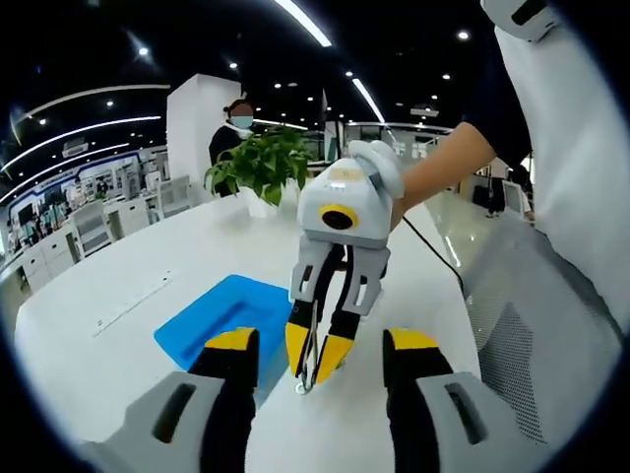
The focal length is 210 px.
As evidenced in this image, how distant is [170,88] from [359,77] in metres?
3.779

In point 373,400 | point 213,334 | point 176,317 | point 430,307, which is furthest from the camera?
point 430,307

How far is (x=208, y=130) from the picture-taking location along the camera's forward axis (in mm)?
2634

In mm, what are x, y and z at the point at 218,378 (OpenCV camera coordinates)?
(-36, 50, 54)

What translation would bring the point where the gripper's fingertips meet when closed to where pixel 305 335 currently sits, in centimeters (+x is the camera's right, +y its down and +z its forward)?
(-1.5, 2.2, 4.2)

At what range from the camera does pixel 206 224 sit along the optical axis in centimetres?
72.7

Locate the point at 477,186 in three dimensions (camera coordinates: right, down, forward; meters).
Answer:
(4.069, -1.293, 4.087)

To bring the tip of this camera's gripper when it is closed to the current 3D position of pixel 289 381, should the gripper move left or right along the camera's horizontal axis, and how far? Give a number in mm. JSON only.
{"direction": "left", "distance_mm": 37}

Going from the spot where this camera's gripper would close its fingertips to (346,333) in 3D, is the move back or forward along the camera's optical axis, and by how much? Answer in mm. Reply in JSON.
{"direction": "forward", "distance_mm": 36}

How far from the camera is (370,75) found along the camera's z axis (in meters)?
3.238

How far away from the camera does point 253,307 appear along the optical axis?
305 mm

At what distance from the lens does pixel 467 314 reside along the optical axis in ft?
0.841

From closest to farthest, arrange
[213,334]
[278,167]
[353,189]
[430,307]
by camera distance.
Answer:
[353,189] → [213,334] → [430,307] → [278,167]

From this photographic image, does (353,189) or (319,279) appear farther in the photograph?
(319,279)

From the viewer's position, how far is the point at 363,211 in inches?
5.63

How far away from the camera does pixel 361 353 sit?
22.7 centimetres

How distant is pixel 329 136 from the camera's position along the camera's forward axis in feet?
6.391

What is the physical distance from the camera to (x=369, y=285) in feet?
0.551

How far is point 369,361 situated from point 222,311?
0.728 feet

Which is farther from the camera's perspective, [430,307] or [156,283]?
[156,283]

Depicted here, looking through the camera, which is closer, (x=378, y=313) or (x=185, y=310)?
(x=185, y=310)

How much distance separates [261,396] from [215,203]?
1129 mm

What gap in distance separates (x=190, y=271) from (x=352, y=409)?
424 millimetres

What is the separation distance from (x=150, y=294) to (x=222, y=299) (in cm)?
20.8

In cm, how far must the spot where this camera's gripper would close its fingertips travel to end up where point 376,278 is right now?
7.4

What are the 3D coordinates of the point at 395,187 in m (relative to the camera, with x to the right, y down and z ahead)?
(0.057, -0.037, 0.147)

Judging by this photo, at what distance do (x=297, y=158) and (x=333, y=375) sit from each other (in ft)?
2.066
